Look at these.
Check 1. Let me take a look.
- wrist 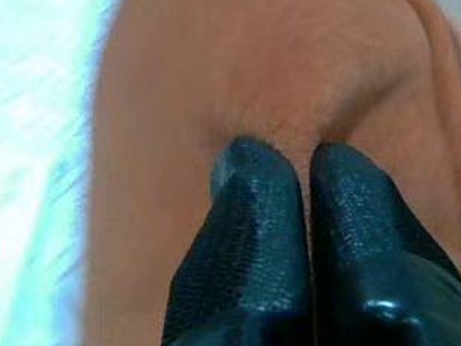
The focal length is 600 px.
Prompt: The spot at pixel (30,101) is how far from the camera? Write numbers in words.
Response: Fifty-five centimetres.

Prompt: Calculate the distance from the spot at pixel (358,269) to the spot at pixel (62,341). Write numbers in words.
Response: Thirty-six centimetres.

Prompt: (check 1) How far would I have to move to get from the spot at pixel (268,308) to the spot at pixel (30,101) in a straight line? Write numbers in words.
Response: Fifty-two centimetres.

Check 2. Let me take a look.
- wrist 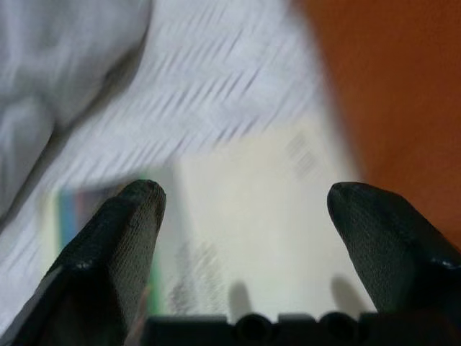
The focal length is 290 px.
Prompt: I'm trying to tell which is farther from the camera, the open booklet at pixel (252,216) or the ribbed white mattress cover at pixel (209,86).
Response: The ribbed white mattress cover.

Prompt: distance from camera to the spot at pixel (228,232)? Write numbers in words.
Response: Twenty-five centimetres.

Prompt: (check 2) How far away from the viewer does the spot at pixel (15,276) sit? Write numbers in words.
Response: Twenty-seven centimetres.

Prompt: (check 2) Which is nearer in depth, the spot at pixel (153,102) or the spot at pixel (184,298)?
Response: The spot at pixel (184,298).

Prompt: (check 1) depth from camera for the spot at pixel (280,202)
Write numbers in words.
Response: Eight centimetres.

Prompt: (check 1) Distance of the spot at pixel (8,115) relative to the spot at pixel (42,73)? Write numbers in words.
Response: Seven centimetres.

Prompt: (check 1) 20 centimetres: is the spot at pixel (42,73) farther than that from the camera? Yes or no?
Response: Yes.

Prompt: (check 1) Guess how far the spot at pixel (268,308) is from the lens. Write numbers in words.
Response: Six centimetres.

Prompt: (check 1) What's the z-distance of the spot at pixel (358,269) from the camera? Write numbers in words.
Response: Seven centimetres.

